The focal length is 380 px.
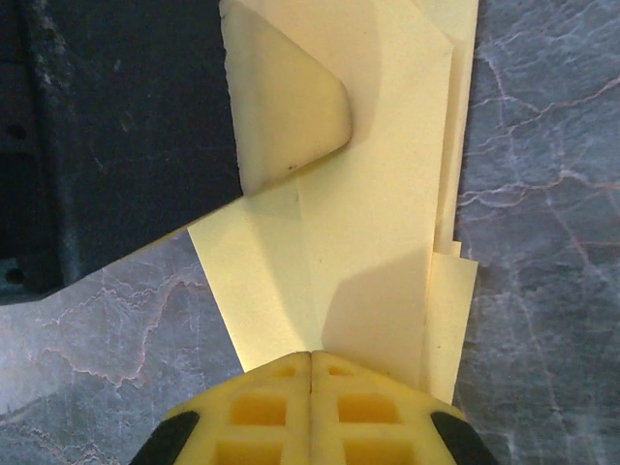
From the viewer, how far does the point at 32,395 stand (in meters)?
0.205

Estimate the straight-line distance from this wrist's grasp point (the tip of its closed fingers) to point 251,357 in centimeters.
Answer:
2.6

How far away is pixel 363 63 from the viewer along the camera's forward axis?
93 millimetres

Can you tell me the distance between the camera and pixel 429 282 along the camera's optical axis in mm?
82

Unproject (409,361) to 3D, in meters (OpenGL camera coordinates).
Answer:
(0.021, -0.029, -0.084)

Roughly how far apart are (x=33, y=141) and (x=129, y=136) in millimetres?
17

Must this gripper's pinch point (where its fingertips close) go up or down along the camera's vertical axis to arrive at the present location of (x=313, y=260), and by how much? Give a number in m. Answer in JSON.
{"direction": "up", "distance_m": 0.027}

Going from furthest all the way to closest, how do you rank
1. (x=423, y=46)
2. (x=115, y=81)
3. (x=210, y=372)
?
(x=210, y=372) > (x=423, y=46) > (x=115, y=81)

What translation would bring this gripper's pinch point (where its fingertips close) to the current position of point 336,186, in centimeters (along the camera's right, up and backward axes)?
(0.5, 4.6, -0.3)

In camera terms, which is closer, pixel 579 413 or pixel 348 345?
pixel 579 413

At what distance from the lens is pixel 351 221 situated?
0.306 feet

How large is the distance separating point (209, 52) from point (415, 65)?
47 mm

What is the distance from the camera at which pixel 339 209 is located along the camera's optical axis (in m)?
0.095

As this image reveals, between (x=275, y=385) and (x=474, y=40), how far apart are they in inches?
3.34

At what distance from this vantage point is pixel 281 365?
82 mm

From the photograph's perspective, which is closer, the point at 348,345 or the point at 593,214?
the point at 593,214

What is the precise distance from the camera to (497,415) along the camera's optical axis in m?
0.073

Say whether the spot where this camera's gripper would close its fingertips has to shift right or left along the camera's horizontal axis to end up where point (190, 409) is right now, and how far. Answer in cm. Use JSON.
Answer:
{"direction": "left", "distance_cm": 2.2}

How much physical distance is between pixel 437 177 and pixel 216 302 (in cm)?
8.0

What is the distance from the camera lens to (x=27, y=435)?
202mm

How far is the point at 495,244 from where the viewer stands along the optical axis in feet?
0.252

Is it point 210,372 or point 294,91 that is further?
point 210,372

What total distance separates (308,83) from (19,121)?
0.176 feet

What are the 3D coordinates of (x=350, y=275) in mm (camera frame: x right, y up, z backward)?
(9, -11, -93)

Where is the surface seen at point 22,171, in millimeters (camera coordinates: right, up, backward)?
(-52, 10, -67)

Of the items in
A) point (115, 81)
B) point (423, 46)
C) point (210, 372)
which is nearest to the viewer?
point (115, 81)

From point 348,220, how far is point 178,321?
0.259 ft
